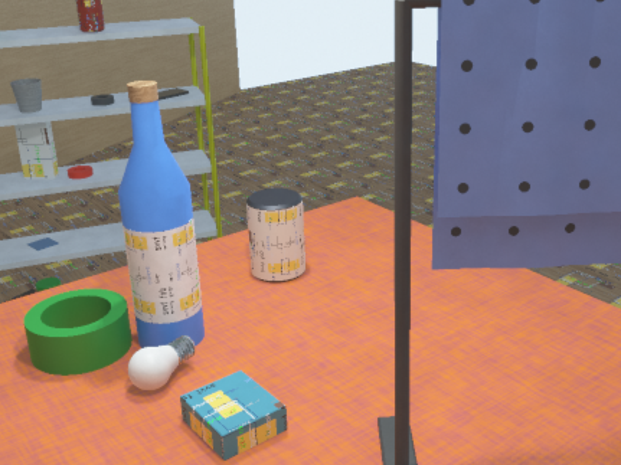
What's the camera's distance to the bulb near column 159, row 363? No need to be exact.
828mm.
From this vantage point, how far off is the surface at column 209, row 272? No need to be exact.
1099mm.
Quick one: depth of the surface at column 369, row 210? No need to be exact.
1285mm.
From this vantage point, how far off is the surface at column 209, row 376? No need to be exact.
866mm.
